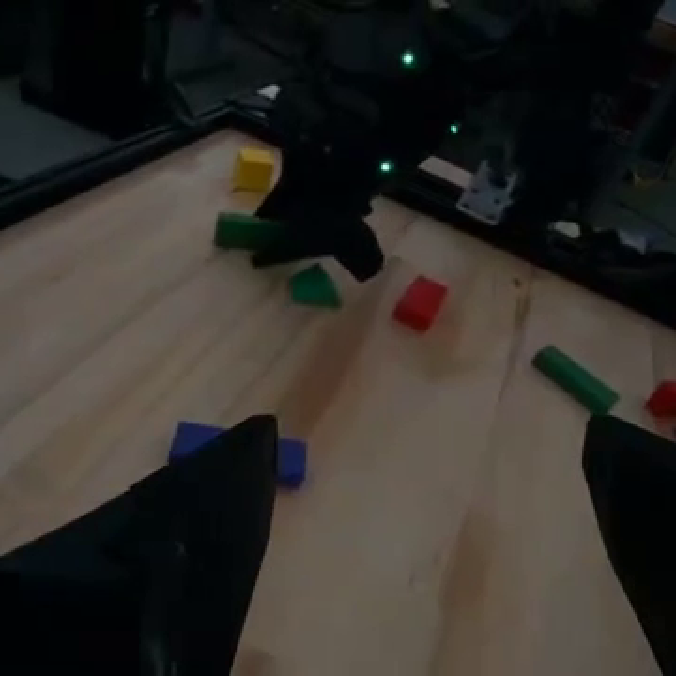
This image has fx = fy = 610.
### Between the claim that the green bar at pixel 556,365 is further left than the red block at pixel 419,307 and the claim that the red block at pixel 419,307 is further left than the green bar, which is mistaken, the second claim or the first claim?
the first claim

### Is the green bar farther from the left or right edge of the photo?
left

